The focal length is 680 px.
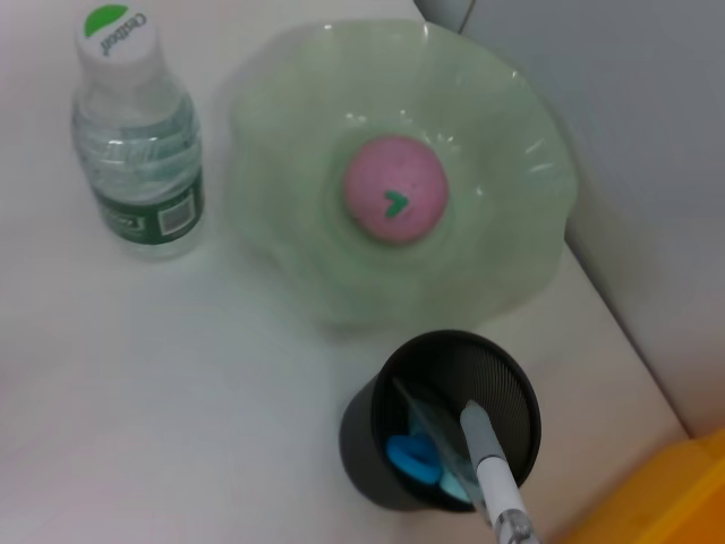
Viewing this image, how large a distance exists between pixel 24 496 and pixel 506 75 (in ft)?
1.251

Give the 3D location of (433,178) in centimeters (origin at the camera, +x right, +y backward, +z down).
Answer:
(3.8, -41.7, -5.8)

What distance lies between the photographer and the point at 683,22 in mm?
346

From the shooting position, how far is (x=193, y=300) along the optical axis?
1.379 feet

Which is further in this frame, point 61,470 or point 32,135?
point 32,135

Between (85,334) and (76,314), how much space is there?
0.014 metres

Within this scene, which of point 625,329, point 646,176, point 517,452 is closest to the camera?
point 517,452

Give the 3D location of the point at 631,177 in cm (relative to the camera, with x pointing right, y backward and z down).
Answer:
(15.9, -42.0, -5.9)

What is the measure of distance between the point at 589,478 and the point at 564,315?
10.6cm

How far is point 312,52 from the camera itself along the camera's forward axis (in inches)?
17.18

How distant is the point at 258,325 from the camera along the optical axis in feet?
1.388

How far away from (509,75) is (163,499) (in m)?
0.336

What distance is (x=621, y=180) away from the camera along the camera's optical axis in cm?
42.9

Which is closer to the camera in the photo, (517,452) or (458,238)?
(517,452)

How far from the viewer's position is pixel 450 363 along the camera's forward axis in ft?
1.155

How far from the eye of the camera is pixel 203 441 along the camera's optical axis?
15.50 inches

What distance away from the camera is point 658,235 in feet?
1.371

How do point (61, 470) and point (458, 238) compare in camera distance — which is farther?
point (458, 238)

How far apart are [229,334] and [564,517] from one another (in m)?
0.232

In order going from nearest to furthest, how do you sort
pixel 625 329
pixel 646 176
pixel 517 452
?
pixel 517 452, pixel 646 176, pixel 625 329

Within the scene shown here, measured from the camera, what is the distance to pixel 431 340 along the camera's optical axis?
0.331 metres

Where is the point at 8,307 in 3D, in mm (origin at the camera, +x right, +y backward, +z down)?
(-208, -398, 20)

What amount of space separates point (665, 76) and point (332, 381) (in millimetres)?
254
